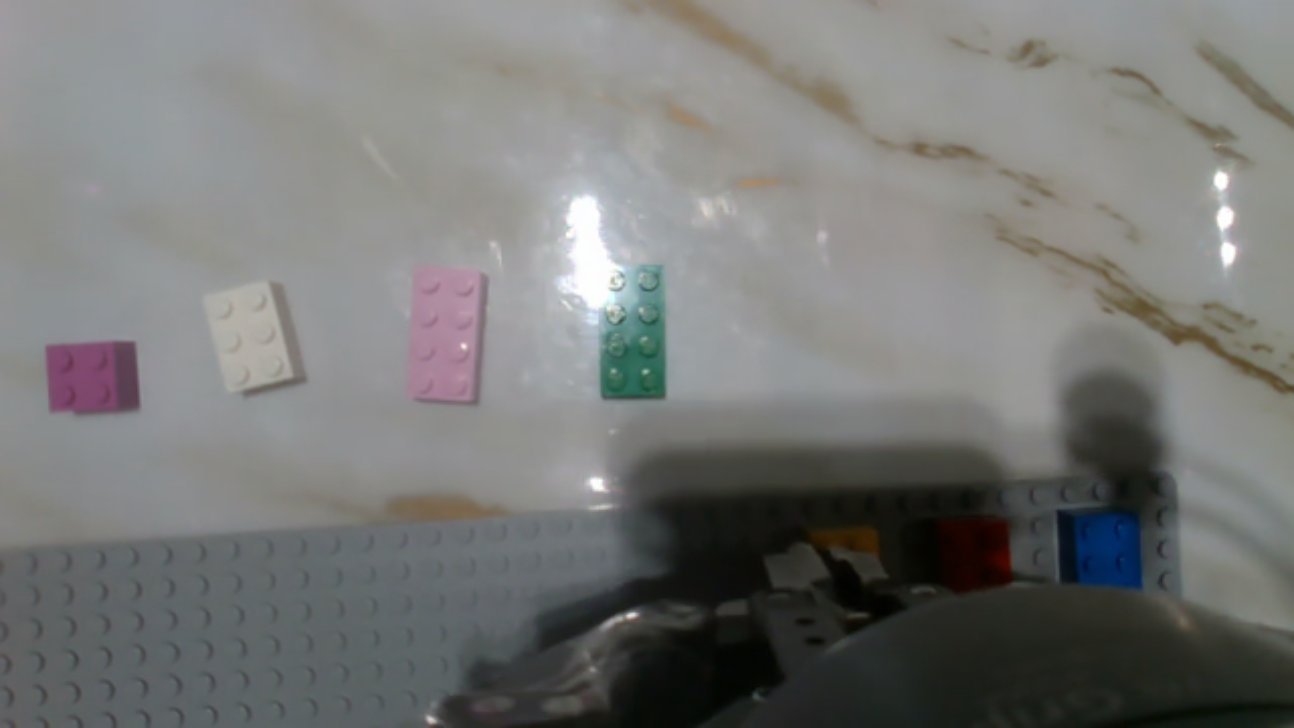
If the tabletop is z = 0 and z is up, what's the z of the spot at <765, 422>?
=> approximately 0.0 centimeters
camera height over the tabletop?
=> approximately 22.9 centimeters
